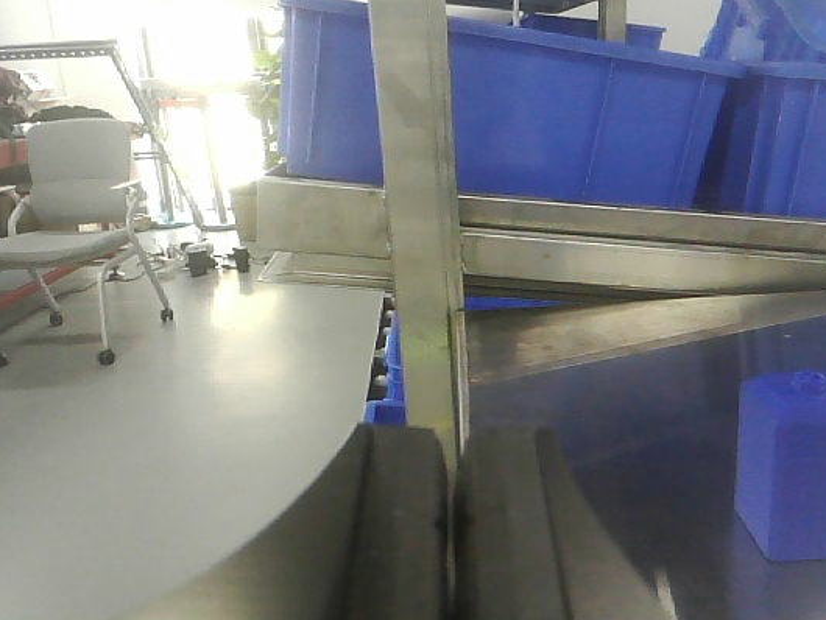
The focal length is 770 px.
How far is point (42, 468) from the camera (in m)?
1.98
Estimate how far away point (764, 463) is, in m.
0.33
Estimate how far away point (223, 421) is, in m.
2.17
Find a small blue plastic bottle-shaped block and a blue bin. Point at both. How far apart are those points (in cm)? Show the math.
Small blue plastic bottle-shaped block: pixel (809, 432), depth ~ 31.8 cm
Blue bin: pixel (823, 140), depth ~ 75.1 cm
Offset in the image plane ~ 30.7 cm
Depth offset = 75.1 - 31.8 = 43.3 cm
Distance = sqrt(offset in the image plane**2 + depth offset**2) = sqrt(30.7**2 + 43.3**2) = 53.1 cm
